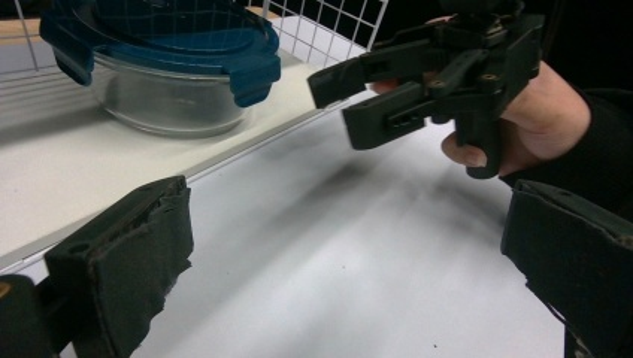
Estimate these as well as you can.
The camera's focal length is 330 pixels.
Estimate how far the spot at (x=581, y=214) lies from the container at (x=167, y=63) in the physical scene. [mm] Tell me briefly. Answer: Going straight from the container at (x=167, y=63) to the spot at (x=581, y=214) covers 214 millimetres.
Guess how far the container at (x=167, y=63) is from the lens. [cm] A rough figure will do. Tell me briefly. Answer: From the viewpoint of this photo, the container at (x=167, y=63) is 20 centimetres away.
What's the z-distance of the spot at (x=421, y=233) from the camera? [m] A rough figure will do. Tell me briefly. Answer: Seen from the camera, the spot at (x=421, y=233) lies at a depth of 0.26 metres.
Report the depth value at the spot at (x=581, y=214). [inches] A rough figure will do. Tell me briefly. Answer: The estimated depth of the spot at (x=581, y=214) from the camera is 3 inches.
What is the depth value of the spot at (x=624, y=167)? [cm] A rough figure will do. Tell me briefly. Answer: In this image, the depth of the spot at (x=624, y=167) is roughly 24 centimetres.
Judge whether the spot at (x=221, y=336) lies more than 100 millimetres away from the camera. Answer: yes
